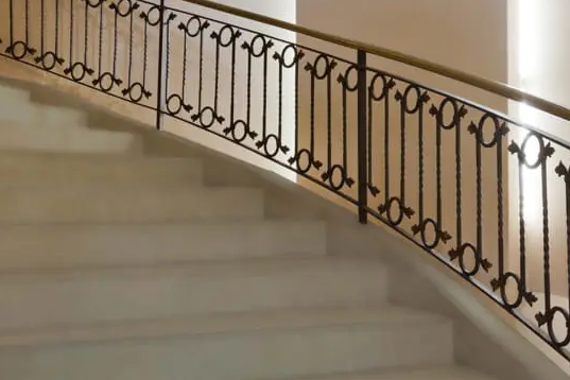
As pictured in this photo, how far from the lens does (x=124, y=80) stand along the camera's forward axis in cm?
668

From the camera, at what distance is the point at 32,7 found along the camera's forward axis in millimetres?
6973

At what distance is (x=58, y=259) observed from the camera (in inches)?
128

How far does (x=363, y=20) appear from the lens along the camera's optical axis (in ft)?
19.8

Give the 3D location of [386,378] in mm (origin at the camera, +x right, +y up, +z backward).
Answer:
(345, -637, -2634)

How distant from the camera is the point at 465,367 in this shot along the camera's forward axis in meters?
2.77

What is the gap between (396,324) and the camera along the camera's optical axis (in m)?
2.83

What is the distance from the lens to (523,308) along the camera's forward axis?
4668mm

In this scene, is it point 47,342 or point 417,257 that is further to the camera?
point 417,257

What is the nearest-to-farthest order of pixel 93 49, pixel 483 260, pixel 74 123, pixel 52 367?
pixel 52 367, pixel 483 260, pixel 74 123, pixel 93 49

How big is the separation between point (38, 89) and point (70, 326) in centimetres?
252

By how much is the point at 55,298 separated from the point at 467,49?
11.5ft

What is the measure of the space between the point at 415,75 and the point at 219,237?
2718 millimetres

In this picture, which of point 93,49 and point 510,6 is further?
point 93,49

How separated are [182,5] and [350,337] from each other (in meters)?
4.47

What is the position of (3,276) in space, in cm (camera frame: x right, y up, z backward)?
(-103, -32, -293)

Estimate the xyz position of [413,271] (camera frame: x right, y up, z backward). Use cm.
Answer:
(52, -33, -316)

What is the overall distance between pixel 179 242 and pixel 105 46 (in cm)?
377

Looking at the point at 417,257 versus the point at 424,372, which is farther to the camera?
the point at 417,257

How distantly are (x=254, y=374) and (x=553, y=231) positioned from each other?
299cm

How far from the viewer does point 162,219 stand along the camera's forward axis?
12.0 feet

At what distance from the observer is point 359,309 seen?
3.08 meters

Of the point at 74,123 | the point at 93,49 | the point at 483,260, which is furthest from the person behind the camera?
the point at 93,49
